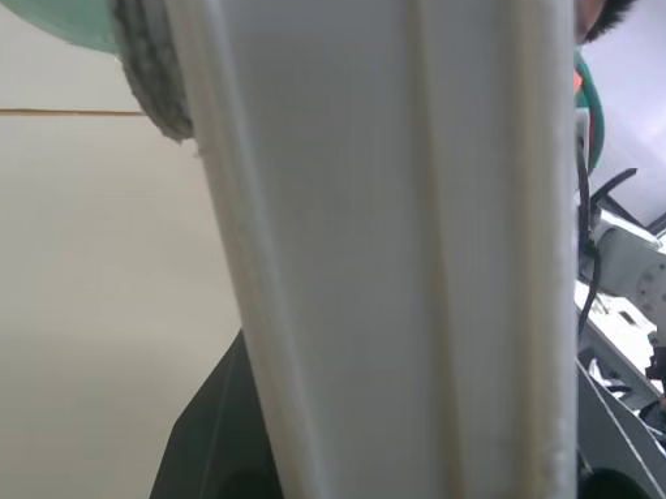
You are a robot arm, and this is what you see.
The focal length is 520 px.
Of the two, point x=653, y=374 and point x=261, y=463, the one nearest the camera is point x=261, y=463.
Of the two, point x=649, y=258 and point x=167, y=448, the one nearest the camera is point x=167, y=448.
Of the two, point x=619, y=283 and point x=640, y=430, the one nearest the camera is point x=640, y=430.
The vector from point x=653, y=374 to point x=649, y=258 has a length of 9.0 cm.
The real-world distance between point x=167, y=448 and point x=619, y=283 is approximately 41.3 cm.
